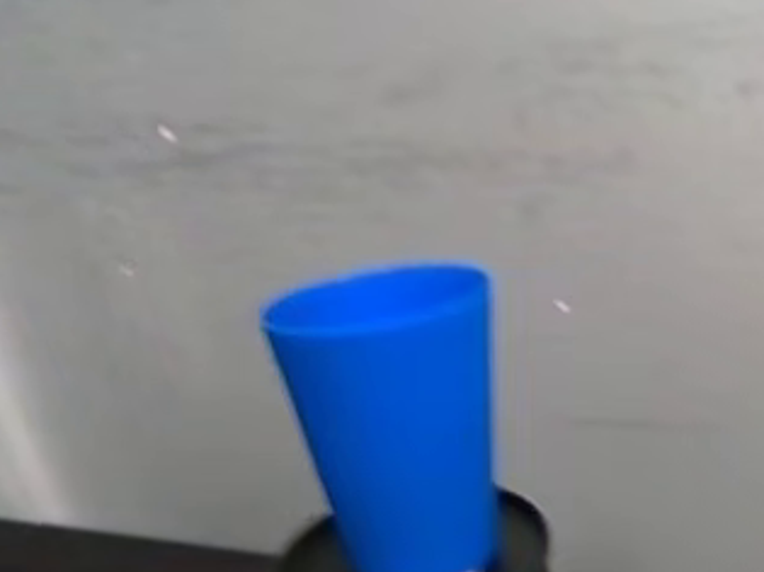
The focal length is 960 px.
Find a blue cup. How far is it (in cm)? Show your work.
Pixel: (379, 350)
Endpoints: (305, 433), (492, 427)
Size in the image = √((492 - 305)² + (433 - 427)²) = 187 px
True size ≈ 4.9 cm
Depth = focal length · true size / size in the image = 960 · 4.9 / 187 = 25.2 cm
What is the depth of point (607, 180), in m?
0.62
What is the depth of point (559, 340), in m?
0.68
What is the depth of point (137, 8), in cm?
71.3
